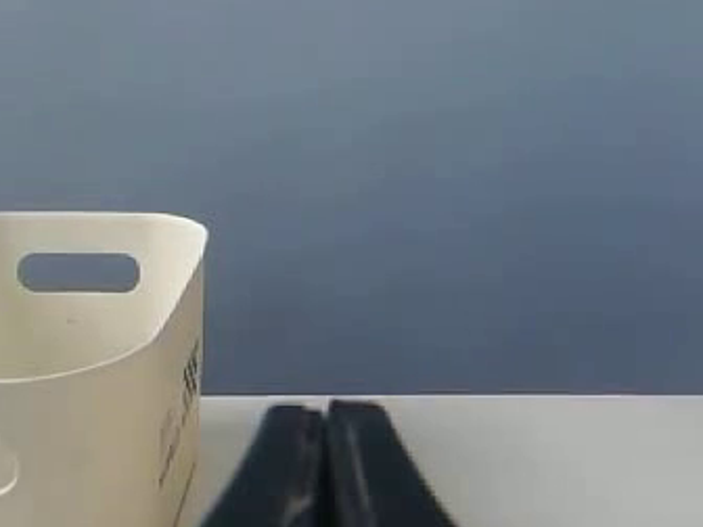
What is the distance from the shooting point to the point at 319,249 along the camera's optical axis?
37.68 inches

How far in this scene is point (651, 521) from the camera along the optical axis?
0.58 metres

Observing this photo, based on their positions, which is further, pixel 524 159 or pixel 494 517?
pixel 524 159

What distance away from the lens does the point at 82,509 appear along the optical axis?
43.7cm

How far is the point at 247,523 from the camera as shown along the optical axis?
0.09m

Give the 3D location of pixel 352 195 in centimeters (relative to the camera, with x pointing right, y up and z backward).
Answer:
(0.1, 6.2, -94.0)

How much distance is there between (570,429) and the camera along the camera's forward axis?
67.9cm

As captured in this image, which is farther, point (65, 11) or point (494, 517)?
point (65, 11)

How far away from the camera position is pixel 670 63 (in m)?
0.91

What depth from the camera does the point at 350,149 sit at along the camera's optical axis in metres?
0.93

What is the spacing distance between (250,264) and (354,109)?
176 millimetres

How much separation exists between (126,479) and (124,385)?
47 mm

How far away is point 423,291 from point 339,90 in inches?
8.14

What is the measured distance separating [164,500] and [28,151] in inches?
20.08

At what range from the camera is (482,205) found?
947 millimetres

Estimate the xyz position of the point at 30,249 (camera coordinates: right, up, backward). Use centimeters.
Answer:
(-19.9, 0.9, -63.7)

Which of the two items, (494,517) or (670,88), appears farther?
(670,88)

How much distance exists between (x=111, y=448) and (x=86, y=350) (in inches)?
8.83

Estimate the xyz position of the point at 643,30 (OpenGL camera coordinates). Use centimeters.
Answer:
(25.4, 20.4, -89.6)

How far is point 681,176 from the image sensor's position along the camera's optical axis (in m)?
0.94

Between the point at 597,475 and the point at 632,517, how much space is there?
0.05m
